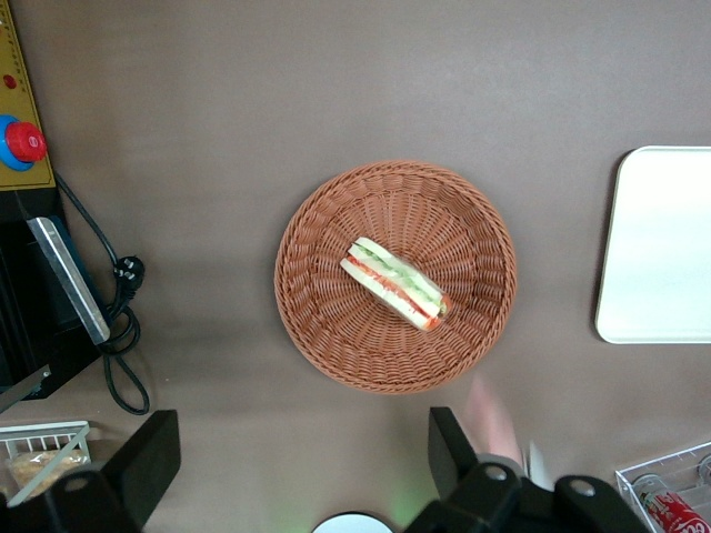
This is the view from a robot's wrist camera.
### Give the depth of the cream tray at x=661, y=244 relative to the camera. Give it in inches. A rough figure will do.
Roughly 23 inches.

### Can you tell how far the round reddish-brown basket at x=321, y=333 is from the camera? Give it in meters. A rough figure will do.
It's 0.57 meters away.

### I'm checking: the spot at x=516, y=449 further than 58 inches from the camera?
no

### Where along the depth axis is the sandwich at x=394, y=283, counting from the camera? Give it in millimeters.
478 millimeters, roughly.

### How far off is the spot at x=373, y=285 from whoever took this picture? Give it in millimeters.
It's roughly 495 millimeters from the lens.

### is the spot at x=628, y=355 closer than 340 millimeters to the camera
no

